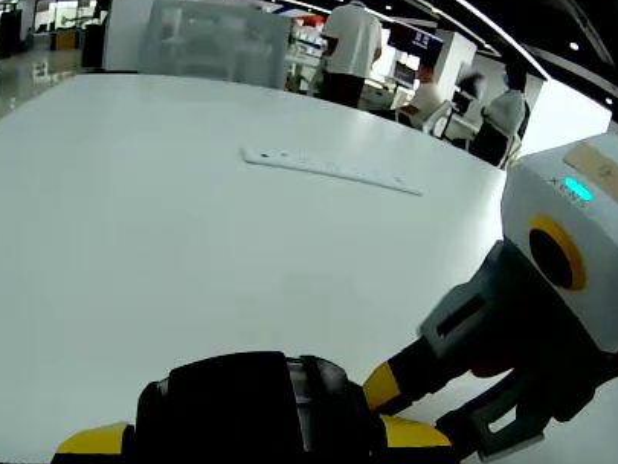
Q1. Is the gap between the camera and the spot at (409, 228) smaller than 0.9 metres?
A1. yes

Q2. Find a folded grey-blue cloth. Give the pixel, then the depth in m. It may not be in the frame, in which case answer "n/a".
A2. n/a

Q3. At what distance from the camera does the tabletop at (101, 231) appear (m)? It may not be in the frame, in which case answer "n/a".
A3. 0.213 metres

